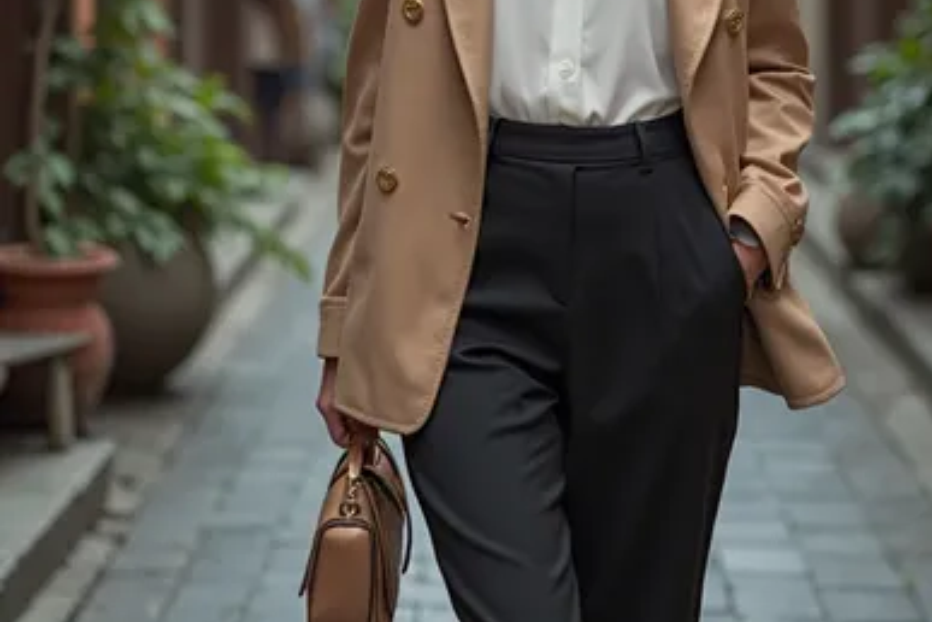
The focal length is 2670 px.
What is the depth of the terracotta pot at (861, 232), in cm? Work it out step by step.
Edge pixels: (858, 189), (858, 267)
Actual span ~ 34.1 cm
Apparent span = 267 - 189 = 78 px
Depth = focal length * actual span / apparent span = 2670 * 34.1 / 78 = 1167.3 cm
